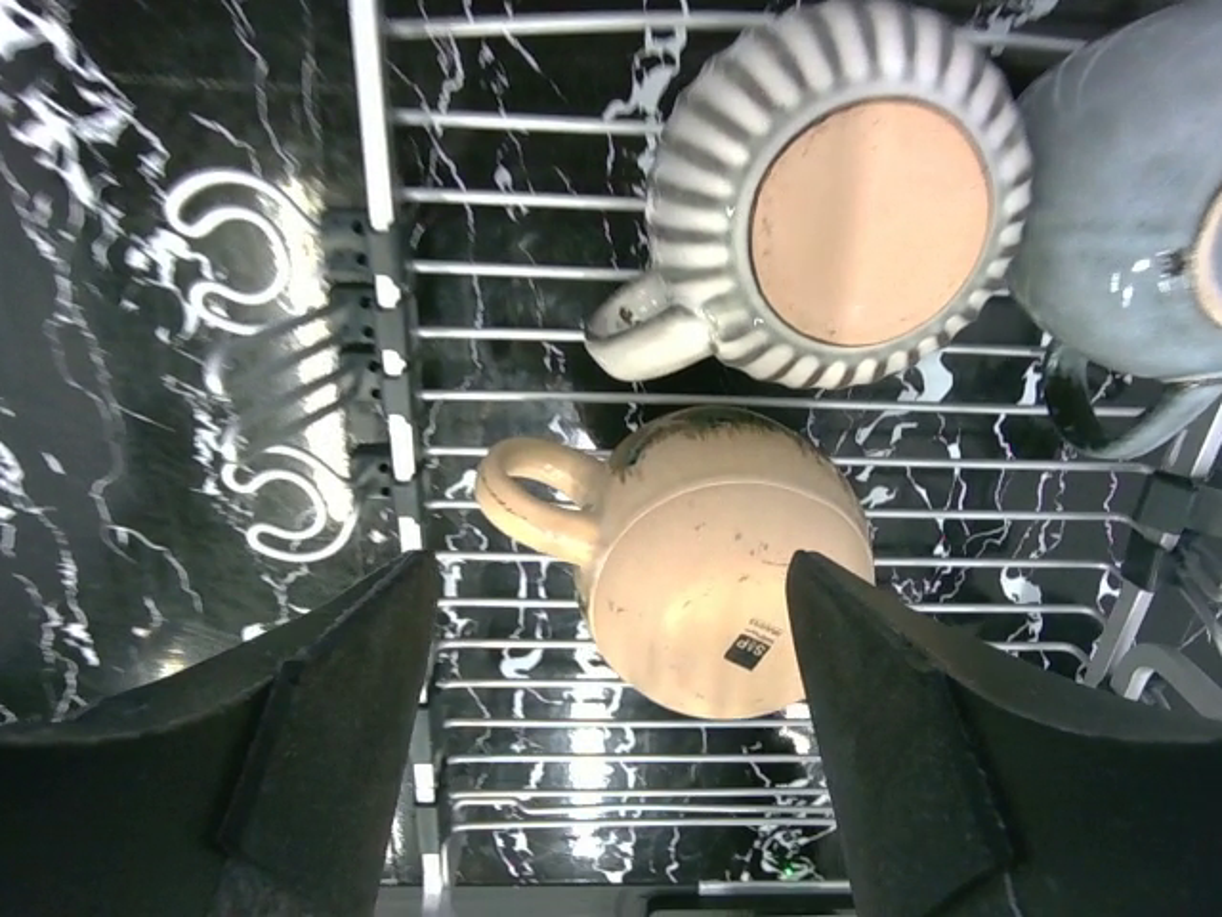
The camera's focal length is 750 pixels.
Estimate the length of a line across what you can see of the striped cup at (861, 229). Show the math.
Real span ≈ 9.8 cm
Opposite edges: (657, 147), (1000, 285)
Span in pixels = √((1000 - 657)² + (285 - 147)²) = 370 px
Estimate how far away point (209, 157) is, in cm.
27.6
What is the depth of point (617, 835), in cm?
45.7
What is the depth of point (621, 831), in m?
0.455
